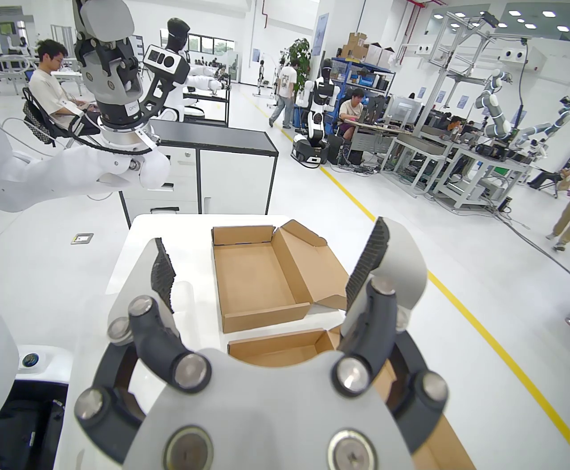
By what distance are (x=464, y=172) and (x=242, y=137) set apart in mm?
4158

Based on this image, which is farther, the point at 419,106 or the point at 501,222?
the point at 419,106

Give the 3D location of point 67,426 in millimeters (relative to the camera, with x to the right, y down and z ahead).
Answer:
(-336, 326, 315)

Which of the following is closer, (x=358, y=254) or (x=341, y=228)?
(x=358, y=254)

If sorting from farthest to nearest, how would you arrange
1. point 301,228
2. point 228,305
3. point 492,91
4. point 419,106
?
point 419,106 > point 492,91 > point 301,228 > point 228,305

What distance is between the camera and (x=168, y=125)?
1098 millimetres

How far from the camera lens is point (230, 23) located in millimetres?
5237

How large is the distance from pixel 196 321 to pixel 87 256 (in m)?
1.565

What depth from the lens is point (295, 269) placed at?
0.622m

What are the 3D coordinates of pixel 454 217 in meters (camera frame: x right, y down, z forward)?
(2.667, -0.151, 3.004)

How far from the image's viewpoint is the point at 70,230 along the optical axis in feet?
5.557

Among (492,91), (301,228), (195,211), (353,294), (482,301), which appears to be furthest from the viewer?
(492,91)

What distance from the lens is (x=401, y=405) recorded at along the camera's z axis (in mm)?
62

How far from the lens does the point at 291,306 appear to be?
0.503m

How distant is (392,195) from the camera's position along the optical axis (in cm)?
319.7

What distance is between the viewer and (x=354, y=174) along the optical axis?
3638 mm

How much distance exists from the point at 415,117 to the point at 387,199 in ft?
6.905

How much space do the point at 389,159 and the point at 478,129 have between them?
1.422 m

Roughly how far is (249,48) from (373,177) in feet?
16.447

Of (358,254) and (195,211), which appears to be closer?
(195,211)

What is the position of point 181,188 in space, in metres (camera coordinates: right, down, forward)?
(-0.451, -0.189, 1.042)

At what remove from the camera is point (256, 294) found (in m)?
0.587

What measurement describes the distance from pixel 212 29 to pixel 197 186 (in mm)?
6484
